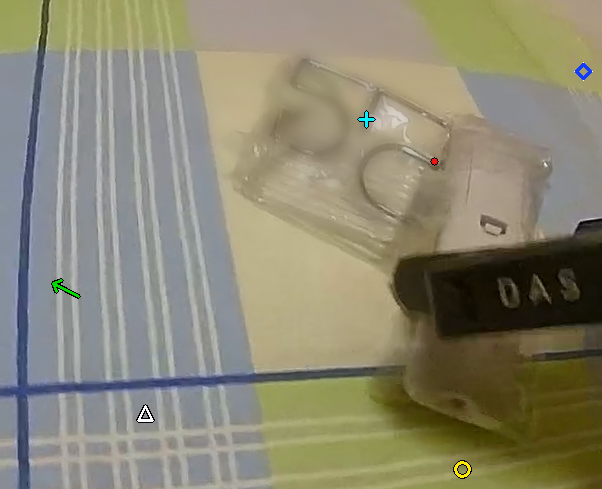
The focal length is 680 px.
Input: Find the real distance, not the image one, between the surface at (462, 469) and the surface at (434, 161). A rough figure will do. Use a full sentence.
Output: The surface at (462, 469) and the surface at (434, 161) sit about 13 centimeters from each other.
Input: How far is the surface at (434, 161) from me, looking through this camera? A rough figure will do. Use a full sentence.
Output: In this image, the depth of the surface at (434, 161) is roughly 29 centimeters.
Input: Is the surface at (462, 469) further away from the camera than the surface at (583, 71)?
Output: No
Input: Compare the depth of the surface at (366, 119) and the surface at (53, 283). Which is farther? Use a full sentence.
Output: Of the surface at (366, 119) and the surface at (53, 283), the more distant from the viewpoint is the surface at (366, 119).
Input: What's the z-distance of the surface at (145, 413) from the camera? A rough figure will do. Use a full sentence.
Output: The distance between the lens and the surface at (145, 413) is 19 centimeters.
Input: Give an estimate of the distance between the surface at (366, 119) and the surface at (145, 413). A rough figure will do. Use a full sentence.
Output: The surface at (145, 413) lies at a distance from the surface at (366, 119) of about 16 centimeters.
